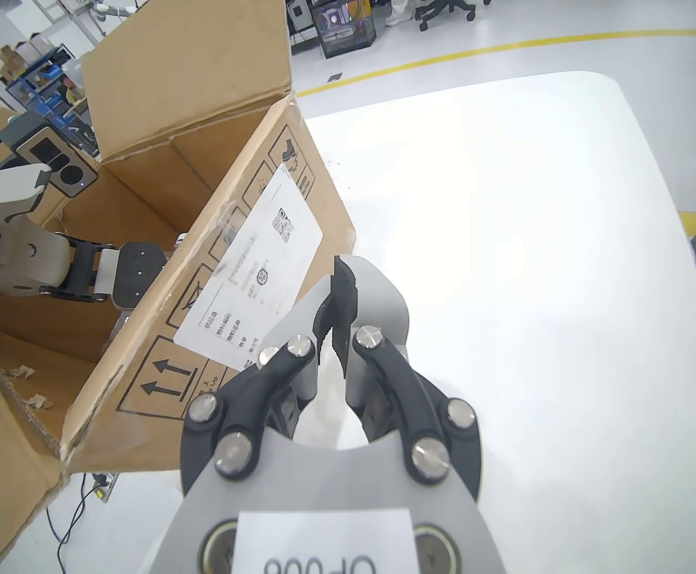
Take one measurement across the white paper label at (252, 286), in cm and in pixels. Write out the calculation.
Real size ≈ 12.7 cm
Opposite edges: (209, 358), (305, 202)
Size in pixels = sqrt((305 - 209)^2 + (358 - 202)^2) = 183 px
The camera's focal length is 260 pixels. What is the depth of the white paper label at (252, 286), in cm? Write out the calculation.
Distance from the camera = focal length * real size / size in pixels = 260 * 12.7 / 183 = 18.0 cm
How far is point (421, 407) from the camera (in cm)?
6.5
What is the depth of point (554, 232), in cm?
22.3
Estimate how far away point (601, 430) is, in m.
0.148
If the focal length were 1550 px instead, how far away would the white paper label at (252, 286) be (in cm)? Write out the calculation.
Distance from the camera = focal length * real size / size in pixels = 1550 * 12.7 / 183 = 107.6 cm
